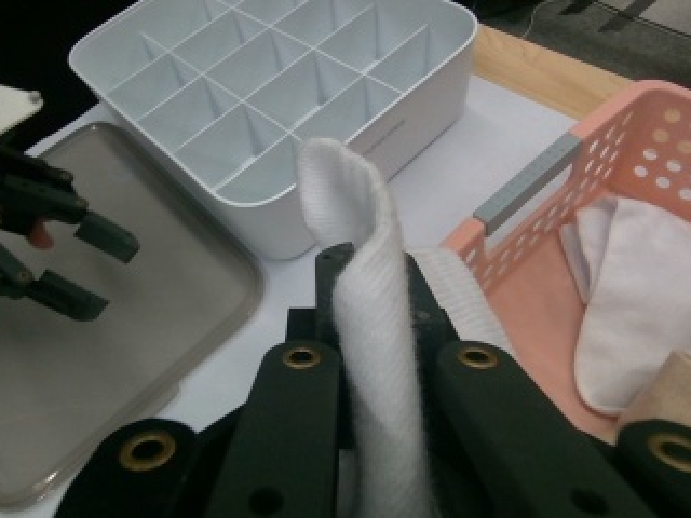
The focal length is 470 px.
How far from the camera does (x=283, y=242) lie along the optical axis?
33.0 centimetres

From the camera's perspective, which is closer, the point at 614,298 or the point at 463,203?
the point at 614,298

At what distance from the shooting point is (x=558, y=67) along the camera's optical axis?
0.446 m

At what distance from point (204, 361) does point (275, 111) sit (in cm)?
22.0

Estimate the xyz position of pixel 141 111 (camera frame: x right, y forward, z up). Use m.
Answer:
(-0.195, 0.437, 0.141)

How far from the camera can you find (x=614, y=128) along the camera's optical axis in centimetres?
28.7

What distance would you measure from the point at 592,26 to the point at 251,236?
158.7cm

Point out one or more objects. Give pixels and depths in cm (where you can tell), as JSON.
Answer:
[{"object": "tray", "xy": [29, 411], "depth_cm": 32.0}, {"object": "basket", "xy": [558, 171], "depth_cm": 27.1}, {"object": "cloth", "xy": [353, 195]}]

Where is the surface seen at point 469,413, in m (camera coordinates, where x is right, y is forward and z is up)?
(0.016, 0.062, -0.020)

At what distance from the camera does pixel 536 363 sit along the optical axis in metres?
0.287

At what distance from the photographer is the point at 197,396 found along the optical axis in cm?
31.1

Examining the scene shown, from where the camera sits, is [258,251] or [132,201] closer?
[258,251]

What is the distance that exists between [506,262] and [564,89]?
8.83 inches

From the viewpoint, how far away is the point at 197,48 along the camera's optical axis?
448 mm

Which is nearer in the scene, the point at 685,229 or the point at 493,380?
the point at 493,380

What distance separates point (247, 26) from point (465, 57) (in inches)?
9.09

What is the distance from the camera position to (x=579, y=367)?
28.0 centimetres

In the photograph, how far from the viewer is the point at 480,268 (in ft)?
0.906
